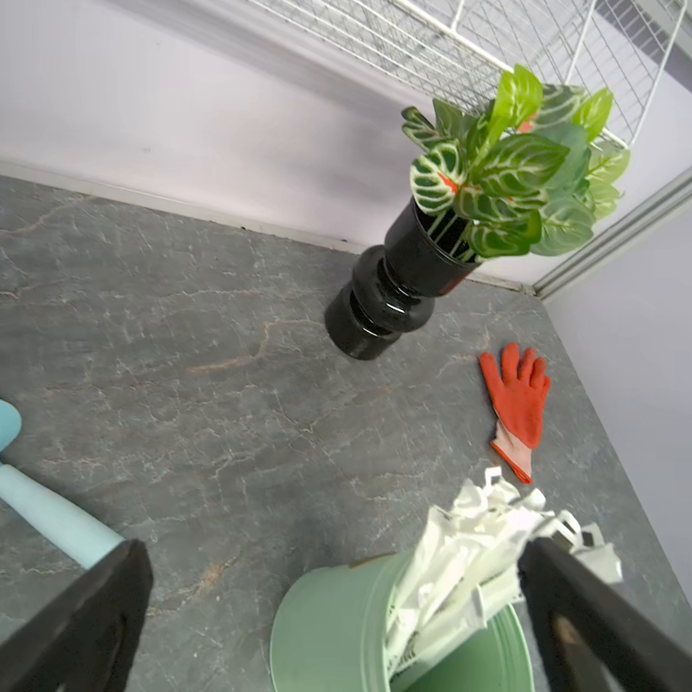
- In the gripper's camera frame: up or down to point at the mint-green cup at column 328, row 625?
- down
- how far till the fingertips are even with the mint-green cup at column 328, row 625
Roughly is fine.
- approx. 78 millimetres
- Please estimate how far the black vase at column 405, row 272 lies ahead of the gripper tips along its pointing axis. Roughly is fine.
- approx. 297 millimetres
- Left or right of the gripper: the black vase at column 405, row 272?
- right
